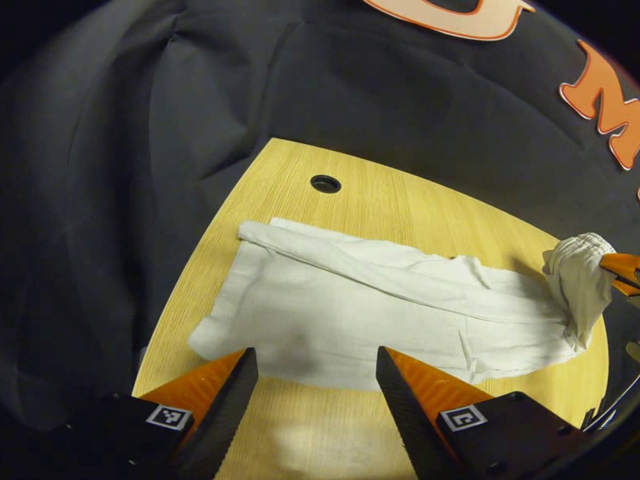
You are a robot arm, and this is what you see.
line length the surface at 327,215 to the surface at 429,97:
35.1 centimetres
the surface at 152,179–the surface at 387,393 distance:
51.1 centimetres
farther from viewpoint the surface at 316,115 vs the surface at 181,420:
the surface at 316,115
